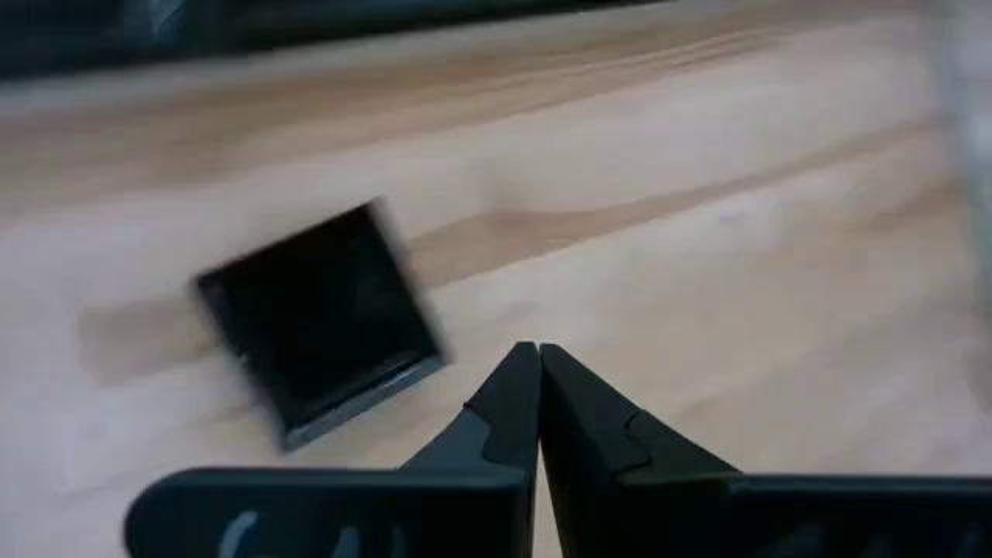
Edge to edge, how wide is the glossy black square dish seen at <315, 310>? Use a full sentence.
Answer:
The glossy black square dish seen at <315, 310> is approximately 6.1 centimeters in width.
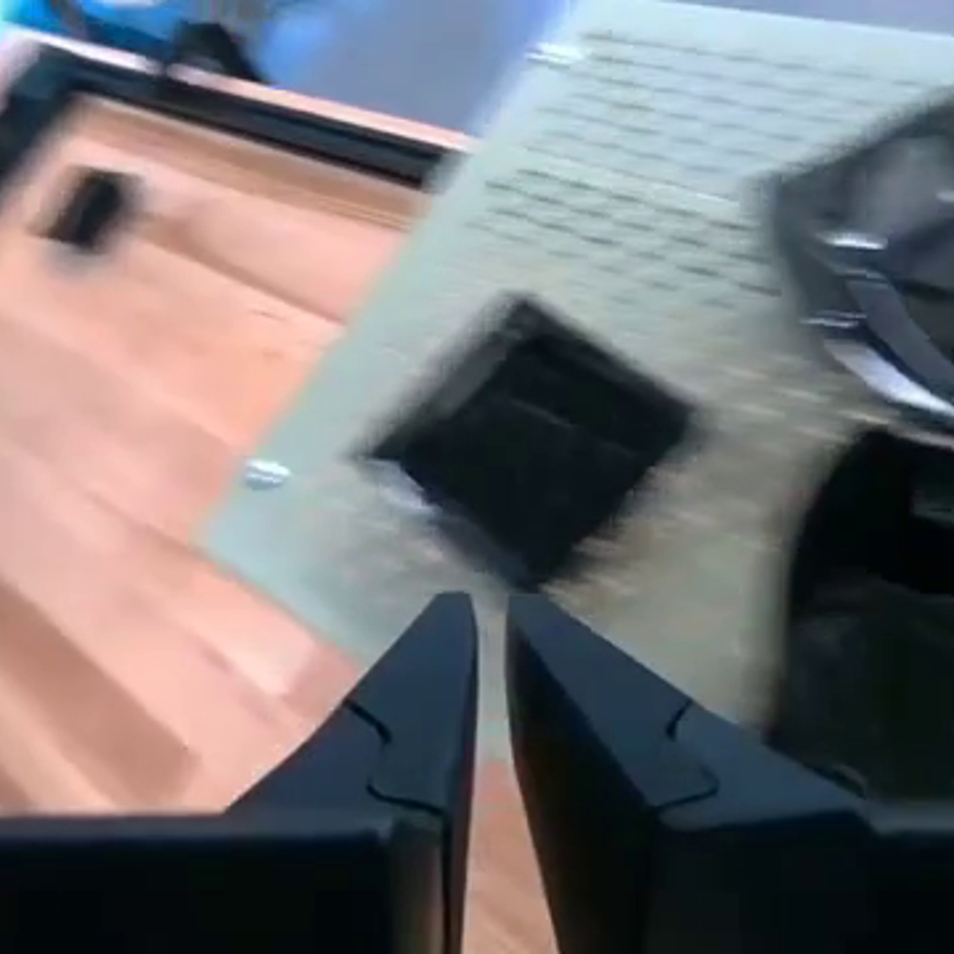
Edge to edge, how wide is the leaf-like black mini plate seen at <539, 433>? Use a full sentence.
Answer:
The leaf-like black mini plate seen at <539, 433> is approximately 5.9 centimeters in width.
